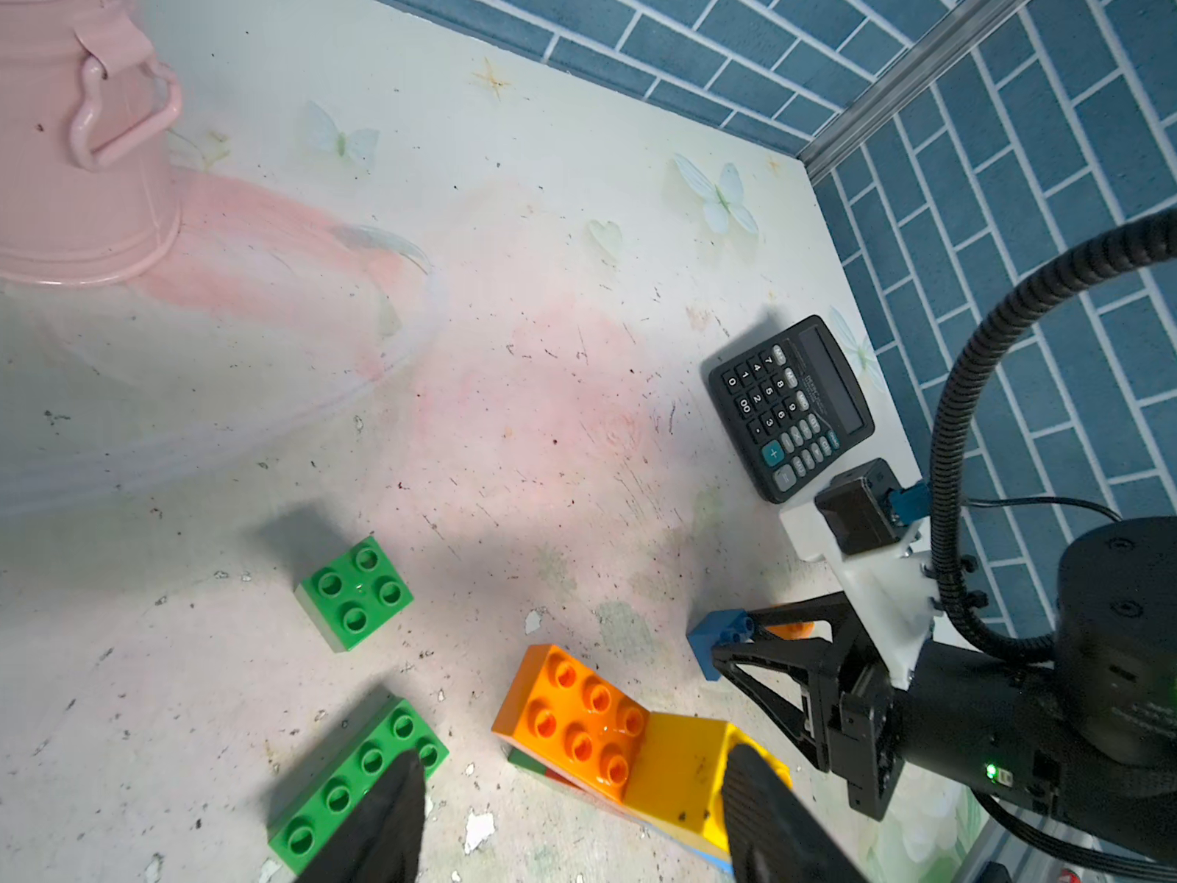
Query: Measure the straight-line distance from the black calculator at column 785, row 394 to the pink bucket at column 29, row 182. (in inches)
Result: ~17.9 inches
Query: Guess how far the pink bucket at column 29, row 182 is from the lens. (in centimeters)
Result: 16.6 centimeters, roughly.
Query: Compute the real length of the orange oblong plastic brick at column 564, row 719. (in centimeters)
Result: About 5.1 centimeters.
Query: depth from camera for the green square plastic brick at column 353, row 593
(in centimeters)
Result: Depth: 19.8 centimeters.
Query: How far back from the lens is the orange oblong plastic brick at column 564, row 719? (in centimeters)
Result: Its depth is about 16.9 centimeters.
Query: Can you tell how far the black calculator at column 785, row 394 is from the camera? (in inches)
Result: Around 17.1 inches.
